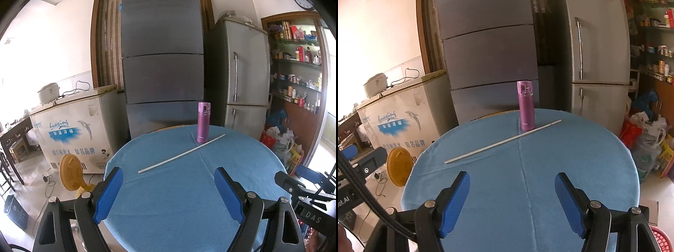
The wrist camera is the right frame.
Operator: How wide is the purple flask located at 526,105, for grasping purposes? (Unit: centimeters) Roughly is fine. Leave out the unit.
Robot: 6
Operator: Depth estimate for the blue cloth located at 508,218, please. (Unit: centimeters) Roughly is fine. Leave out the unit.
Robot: 33
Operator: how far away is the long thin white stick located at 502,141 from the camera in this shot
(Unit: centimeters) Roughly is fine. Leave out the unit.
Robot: 62
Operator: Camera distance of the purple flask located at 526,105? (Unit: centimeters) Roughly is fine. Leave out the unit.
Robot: 62
